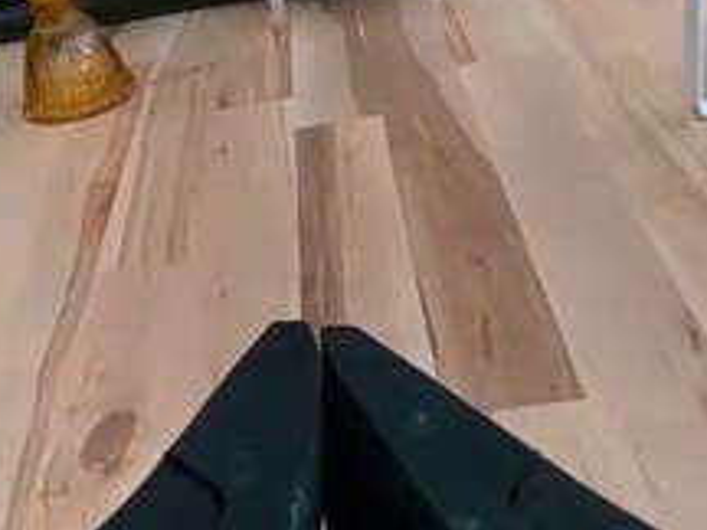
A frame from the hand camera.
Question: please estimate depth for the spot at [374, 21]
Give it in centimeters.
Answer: approximately 66 centimeters

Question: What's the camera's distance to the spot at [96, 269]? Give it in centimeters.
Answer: approximately 45 centimeters

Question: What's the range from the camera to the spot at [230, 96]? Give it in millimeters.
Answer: approximately 591 millimeters

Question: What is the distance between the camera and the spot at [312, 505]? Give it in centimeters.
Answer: approximately 7 centimeters

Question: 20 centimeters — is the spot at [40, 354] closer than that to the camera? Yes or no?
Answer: no

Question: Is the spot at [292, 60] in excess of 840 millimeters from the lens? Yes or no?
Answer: no

